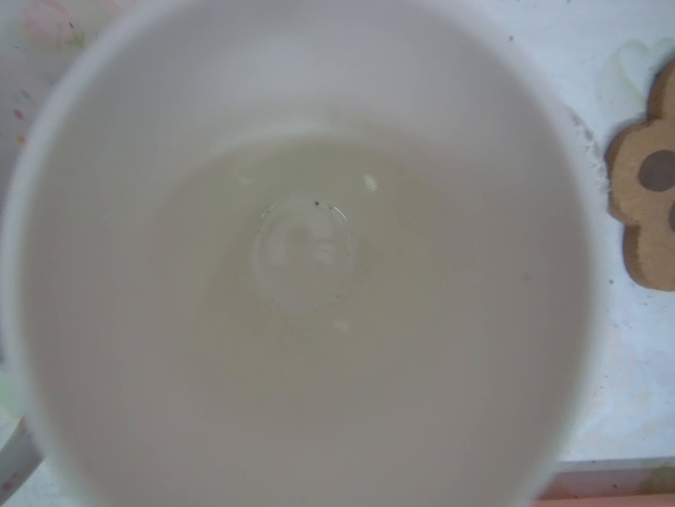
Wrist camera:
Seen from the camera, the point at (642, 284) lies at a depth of 17.3 cm.
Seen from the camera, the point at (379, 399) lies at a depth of 6.9 cm.
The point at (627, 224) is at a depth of 16.9 cm.
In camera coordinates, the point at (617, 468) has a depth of 17.9 cm.
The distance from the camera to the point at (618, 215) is 16.7 cm.
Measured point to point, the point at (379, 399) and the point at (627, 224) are 18.1 cm apart.
